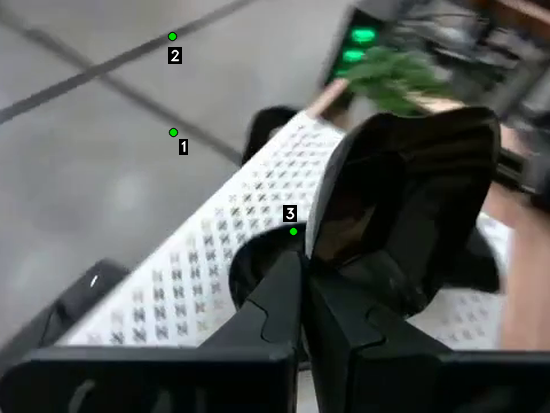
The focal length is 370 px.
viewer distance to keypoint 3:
0.250 metres
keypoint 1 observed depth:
1.769 metres
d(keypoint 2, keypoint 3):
2.434 metres
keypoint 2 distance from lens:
2.325 metres
